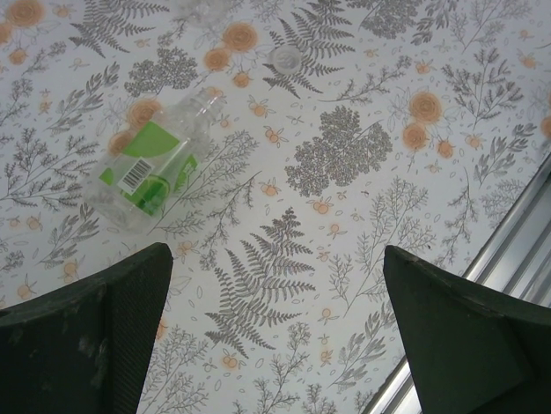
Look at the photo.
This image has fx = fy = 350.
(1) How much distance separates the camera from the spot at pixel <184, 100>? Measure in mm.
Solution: 392 mm
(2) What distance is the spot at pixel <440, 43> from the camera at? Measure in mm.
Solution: 432 mm
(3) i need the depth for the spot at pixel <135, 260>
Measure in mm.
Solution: 120 mm
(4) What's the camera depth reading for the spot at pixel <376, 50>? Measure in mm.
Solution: 423 mm
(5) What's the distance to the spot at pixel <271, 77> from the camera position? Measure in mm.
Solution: 406 mm
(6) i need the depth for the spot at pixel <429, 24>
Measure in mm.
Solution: 437 mm
